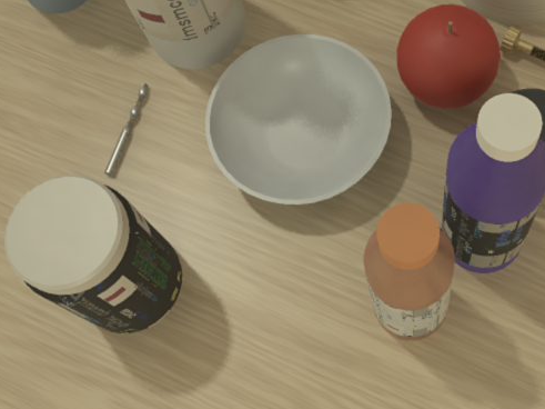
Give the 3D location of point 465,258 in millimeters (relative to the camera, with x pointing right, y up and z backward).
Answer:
(123, -34, -508)

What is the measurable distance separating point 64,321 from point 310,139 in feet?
0.684

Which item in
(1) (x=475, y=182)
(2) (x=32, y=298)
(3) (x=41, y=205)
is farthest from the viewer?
(2) (x=32, y=298)

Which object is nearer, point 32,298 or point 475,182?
point 475,182

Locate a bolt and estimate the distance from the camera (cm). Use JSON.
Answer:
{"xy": [525, 47], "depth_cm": 56.3}

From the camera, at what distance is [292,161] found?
0.573m

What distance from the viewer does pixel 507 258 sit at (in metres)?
0.504

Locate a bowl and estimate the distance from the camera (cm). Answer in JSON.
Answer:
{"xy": [298, 119], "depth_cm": 58.3}

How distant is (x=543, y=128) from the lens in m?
0.485

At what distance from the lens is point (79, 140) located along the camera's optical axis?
2.006 feet

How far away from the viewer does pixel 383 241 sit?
1.262ft

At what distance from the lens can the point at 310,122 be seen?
58.1cm

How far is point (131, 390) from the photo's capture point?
54.2 centimetres

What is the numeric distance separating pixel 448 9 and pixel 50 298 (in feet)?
1.008

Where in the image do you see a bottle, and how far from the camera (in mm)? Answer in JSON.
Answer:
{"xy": [410, 271], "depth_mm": 398}

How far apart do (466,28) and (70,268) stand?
0.939 ft

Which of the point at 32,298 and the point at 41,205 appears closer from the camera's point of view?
the point at 41,205

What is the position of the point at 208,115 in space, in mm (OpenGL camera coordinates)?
(-44, 61, -561)

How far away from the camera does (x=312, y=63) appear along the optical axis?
583mm

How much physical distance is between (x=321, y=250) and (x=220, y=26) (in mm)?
175
